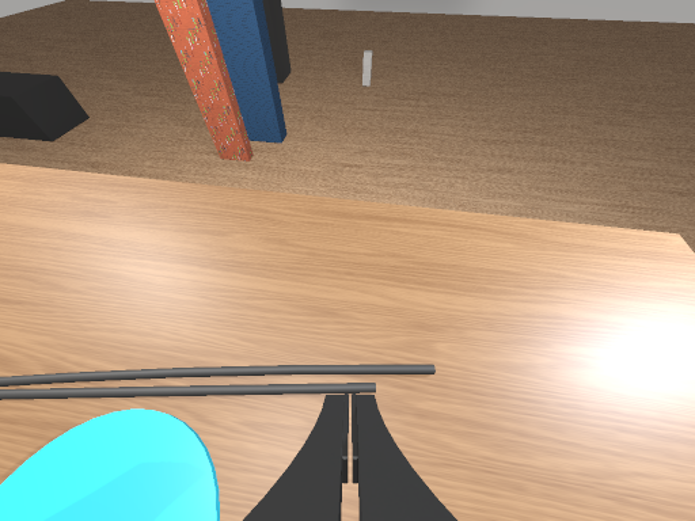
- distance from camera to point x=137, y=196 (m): 0.238
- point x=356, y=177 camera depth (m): 1.294
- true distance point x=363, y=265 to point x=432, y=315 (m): 0.058
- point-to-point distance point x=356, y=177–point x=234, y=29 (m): 0.772
